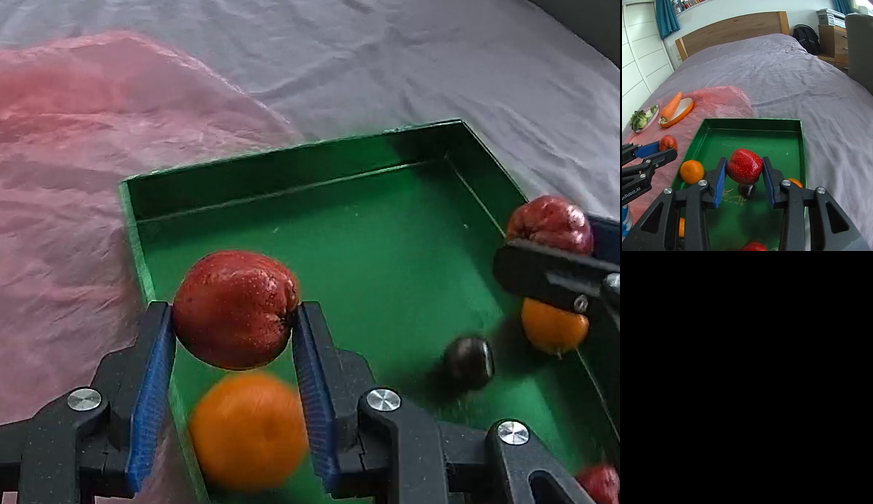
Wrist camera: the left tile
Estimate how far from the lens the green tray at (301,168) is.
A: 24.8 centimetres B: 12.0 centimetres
A
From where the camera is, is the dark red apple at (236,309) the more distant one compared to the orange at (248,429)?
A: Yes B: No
B
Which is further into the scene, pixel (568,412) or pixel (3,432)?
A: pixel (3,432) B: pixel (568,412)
B
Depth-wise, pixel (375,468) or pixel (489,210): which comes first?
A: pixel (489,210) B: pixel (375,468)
B
